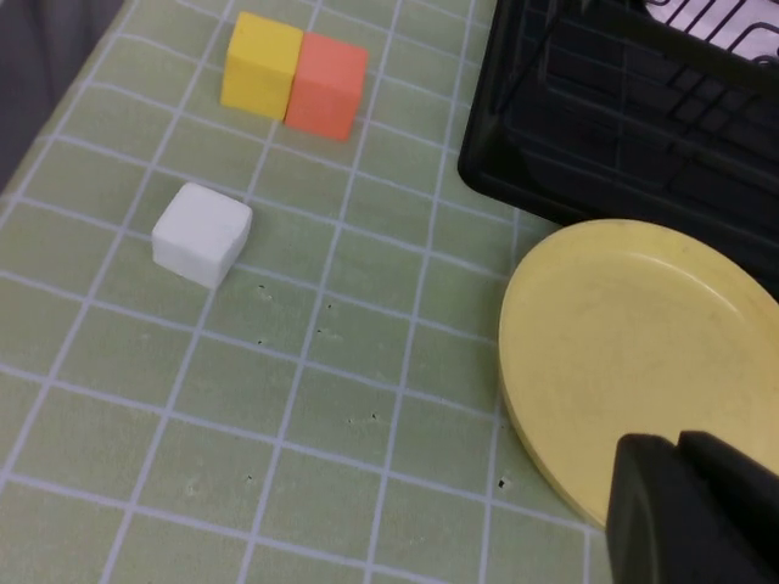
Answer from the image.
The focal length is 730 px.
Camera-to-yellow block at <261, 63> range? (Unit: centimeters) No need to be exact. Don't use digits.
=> thirty-nine centimetres
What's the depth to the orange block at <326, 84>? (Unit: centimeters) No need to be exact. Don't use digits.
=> thirty-nine centimetres
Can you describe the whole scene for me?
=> A green surface marked with a pale grid holds a few small blocks: a yellow one and an orange-red one side by side, and a white one on its own. To the right is a round, pale yellow plate-like object, with a black rack or basket behind it. Dark gripper fingers reach in at the lower right.
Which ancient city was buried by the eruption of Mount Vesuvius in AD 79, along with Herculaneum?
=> Pompeii was buried by that eruption.
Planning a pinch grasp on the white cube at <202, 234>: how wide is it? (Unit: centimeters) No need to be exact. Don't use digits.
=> four centimetres
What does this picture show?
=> It shows a gripper's view of a green gridded surface with small coloured blocks, a round yellow plate-like object and a black rack.
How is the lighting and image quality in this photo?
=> The lighting is soft and somewhat dim, but the objects are clear enough to make out.
